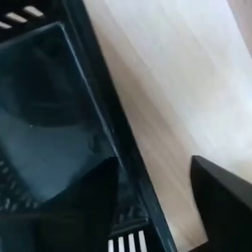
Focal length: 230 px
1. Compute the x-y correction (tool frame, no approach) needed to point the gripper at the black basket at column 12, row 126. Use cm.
7.5 centimeters to the left and 1.4 centimeters up
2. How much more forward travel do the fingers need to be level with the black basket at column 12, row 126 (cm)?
1.6 centimeters
